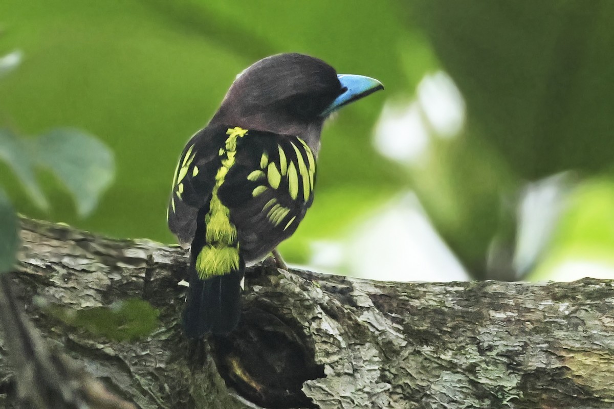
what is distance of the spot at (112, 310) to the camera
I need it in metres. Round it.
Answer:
~0.53 m
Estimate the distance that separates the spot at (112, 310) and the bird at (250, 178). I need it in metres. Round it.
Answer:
~0.11 m
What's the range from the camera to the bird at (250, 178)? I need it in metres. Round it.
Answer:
~0.58 m
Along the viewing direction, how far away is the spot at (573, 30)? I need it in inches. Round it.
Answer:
~31 in
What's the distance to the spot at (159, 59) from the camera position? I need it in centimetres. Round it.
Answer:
~82 cm
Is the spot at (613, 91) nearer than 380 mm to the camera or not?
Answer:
no
